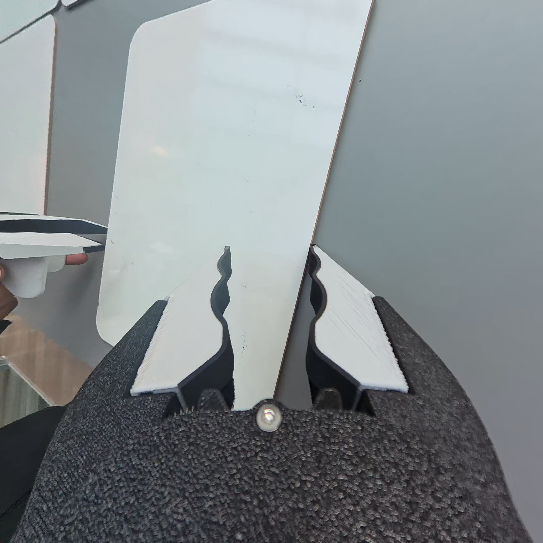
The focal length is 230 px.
Depth comparison between pixel 428,89 and pixel 262,343: which is farther?
pixel 262,343
Figure out the depth difference between pixel 3,199 and the closer pixel 368,178
(Unit: cm) Number only.
25.5
How much farther than pixel 522,40 is pixel 60,139 from the camera? (Unit: cm) Number only.
19.2
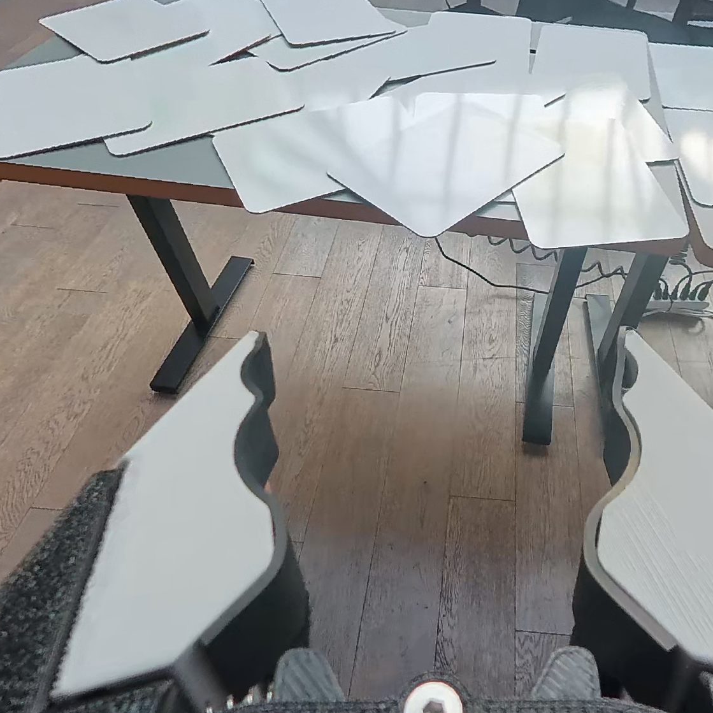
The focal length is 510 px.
Depth comparison between pixel 662,53 and pixel 16,424: which is farther?
pixel 16,424
Figure out the depth difference between pixel 508,339 and the closer pixel 260,411
(Unit: cm) Number only.
143.8
How much farther than pixel 171,415 is pixel 146,94 from the camera? (Unit: cm) Number only.
90.6
